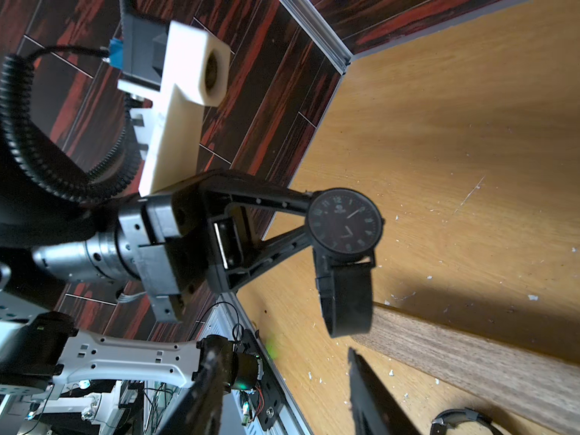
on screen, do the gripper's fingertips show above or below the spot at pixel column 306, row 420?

above

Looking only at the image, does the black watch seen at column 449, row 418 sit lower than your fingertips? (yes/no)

yes

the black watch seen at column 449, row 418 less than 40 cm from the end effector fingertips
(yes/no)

yes

